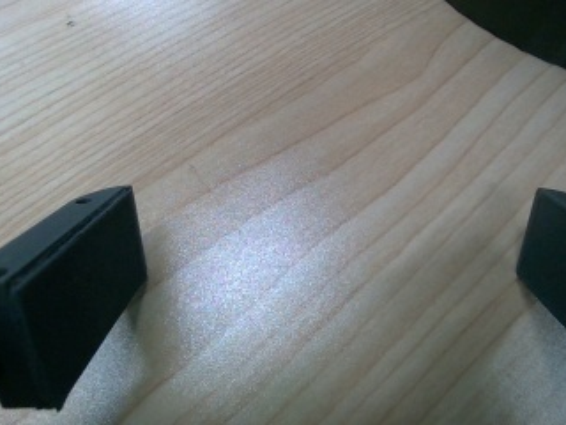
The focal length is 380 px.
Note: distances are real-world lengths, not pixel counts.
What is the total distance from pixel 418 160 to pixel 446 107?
0.85 inches

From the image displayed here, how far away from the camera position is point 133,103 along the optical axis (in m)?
0.117

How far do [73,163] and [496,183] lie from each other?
11.7 cm

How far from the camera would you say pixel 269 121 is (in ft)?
0.369

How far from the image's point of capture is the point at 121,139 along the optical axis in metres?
0.112

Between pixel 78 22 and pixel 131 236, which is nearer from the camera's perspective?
pixel 131 236

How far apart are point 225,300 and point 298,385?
26 mm

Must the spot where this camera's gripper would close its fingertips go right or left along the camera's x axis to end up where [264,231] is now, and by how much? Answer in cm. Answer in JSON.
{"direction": "left", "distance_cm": 2.3}

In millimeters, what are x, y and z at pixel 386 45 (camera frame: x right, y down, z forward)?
(34, -55, 122)

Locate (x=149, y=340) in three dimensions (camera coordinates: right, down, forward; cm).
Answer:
(-3.1, 3.0, 9.0)

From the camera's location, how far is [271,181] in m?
0.105

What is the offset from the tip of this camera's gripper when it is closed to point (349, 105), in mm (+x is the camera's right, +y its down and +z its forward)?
(2, -38, 2)

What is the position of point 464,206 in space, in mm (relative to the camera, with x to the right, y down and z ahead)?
(49, -2, 100)

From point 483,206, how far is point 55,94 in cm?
12.8

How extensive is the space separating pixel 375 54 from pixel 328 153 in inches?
1.60

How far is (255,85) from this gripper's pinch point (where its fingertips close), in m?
0.053

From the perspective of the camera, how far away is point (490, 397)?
82 mm

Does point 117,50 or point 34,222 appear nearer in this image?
point 34,222

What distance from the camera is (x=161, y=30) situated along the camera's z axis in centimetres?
12.8

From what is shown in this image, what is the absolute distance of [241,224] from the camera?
100 millimetres

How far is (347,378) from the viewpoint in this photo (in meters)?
0.085

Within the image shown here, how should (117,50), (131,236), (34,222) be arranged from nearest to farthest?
(131,236) < (34,222) < (117,50)

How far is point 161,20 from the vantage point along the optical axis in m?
0.129

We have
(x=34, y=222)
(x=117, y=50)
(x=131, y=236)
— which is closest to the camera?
(x=131, y=236)

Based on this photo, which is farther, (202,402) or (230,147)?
(230,147)

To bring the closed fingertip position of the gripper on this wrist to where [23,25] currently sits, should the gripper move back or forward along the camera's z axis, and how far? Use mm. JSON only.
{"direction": "forward", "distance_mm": 19}
